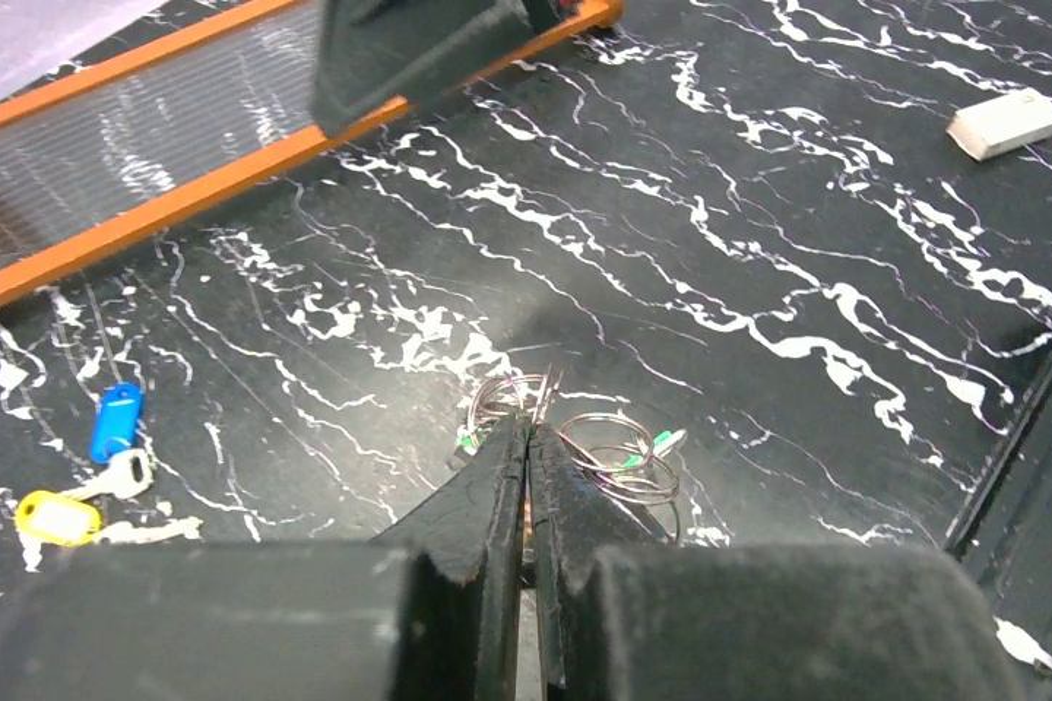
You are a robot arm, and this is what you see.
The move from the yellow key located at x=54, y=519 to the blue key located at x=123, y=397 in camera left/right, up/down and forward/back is 1.2 cm to the right, 6.0 cm up and 3.6 cm forward.
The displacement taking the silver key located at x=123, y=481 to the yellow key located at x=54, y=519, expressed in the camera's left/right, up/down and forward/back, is 2.9 cm to the left, 1.8 cm down and 1.0 cm back.
